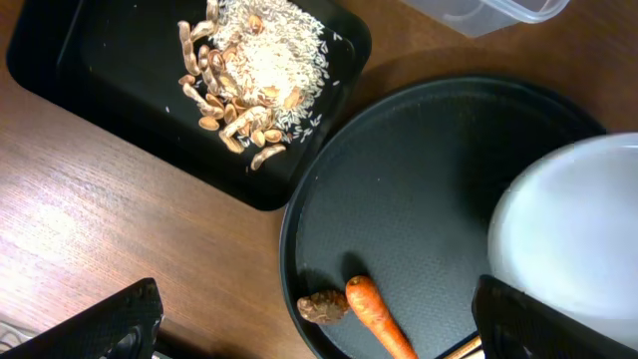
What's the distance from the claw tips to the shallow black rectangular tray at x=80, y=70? 0.343 metres.
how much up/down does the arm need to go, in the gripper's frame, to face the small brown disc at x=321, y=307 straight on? 0.190 metres down.
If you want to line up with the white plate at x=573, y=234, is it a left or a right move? Right.
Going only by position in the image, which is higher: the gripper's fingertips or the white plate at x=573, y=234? The white plate at x=573, y=234.
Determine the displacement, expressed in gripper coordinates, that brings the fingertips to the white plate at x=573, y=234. 0.219 metres right, then 0.091 metres down, then 0.157 metres forward.
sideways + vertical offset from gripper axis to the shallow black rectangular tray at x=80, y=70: 0.230 metres left, then 0.032 metres up.
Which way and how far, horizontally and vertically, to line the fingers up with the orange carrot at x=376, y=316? 0.058 metres right, then 0.196 metres down.
